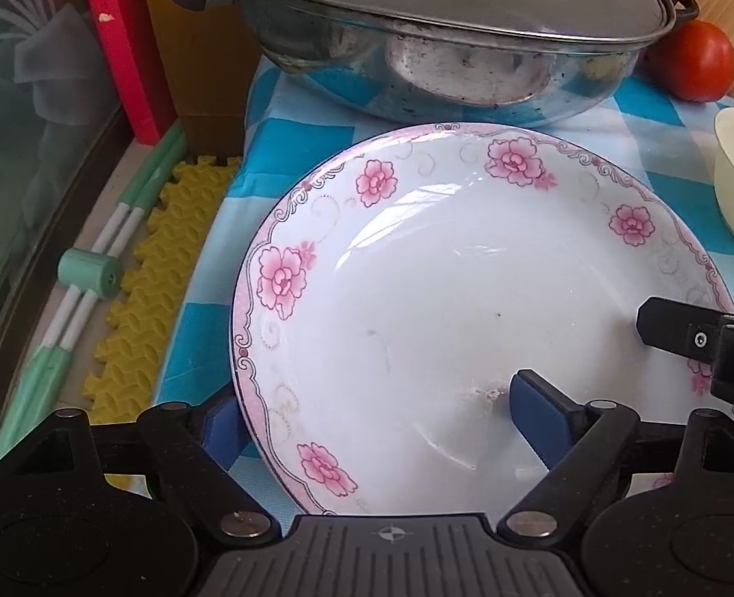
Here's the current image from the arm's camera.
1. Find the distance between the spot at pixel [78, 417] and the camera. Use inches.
3.5 inches.
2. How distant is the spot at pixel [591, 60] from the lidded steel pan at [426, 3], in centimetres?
7.7 centimetres.
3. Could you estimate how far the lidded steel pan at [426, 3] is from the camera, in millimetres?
159 millimetres.
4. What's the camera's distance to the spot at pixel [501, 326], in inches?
6.8 inches.
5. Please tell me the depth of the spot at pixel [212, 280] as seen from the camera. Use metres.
0.190 metres.
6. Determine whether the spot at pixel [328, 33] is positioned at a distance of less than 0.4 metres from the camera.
Yes.
